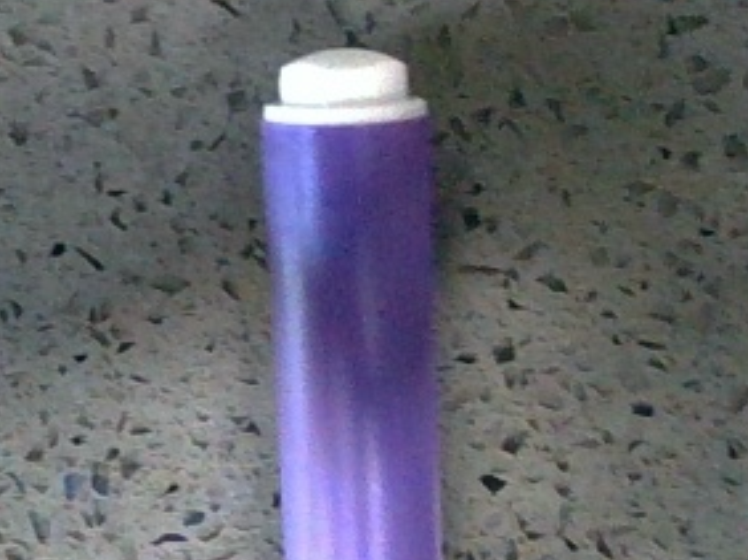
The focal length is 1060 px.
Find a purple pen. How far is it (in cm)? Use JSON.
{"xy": [351, 176], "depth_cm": 9.9}
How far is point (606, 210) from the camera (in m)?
0.111
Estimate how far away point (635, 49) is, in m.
0.109
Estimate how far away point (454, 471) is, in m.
0.114
